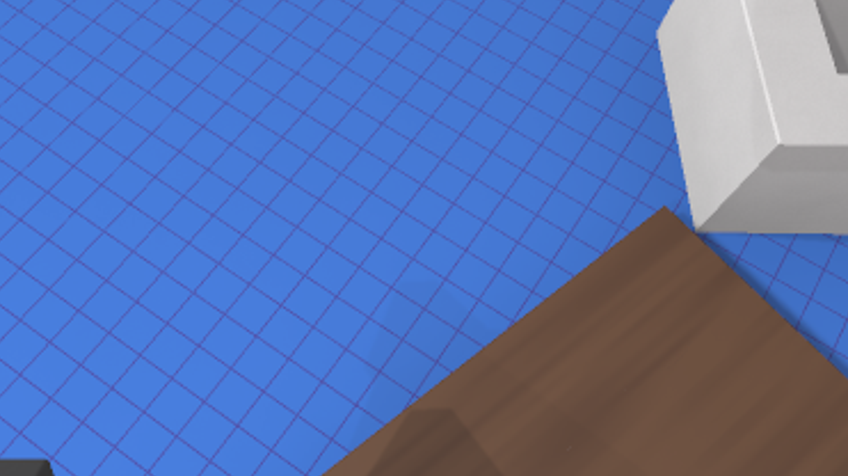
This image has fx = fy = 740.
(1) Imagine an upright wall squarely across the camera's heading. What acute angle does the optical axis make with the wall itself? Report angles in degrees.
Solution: 27
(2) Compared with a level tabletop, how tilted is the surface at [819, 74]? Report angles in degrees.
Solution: 0
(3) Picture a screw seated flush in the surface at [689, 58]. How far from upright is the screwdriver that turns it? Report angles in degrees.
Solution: 90
